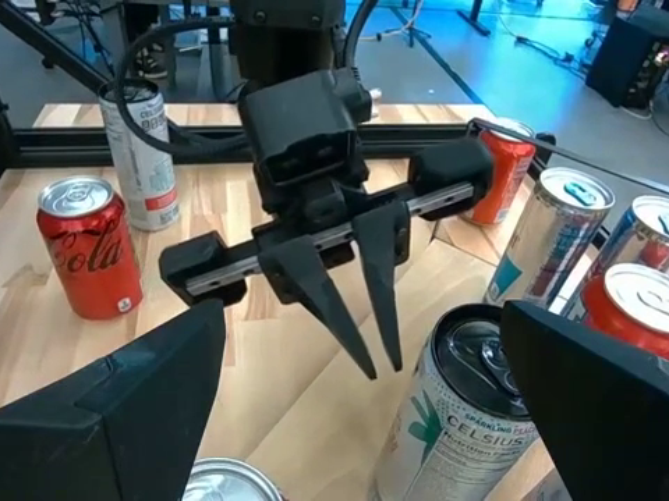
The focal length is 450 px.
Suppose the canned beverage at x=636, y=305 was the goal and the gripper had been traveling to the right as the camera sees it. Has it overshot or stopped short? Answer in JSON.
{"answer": "stopped short"}

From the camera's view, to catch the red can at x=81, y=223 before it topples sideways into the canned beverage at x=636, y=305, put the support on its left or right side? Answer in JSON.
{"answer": "right"}

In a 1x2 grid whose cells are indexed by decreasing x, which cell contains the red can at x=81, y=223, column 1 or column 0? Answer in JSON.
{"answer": "column 1"}

